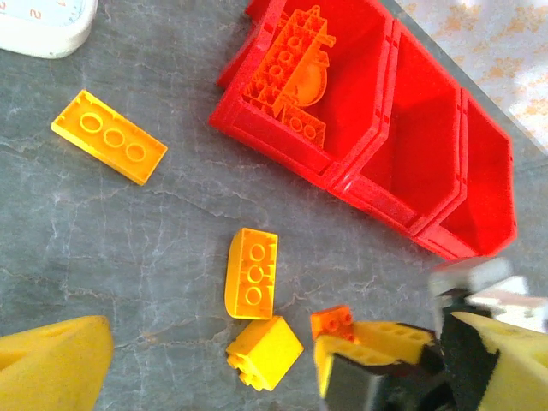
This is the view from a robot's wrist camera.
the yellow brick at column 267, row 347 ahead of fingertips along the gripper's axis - 96 mm
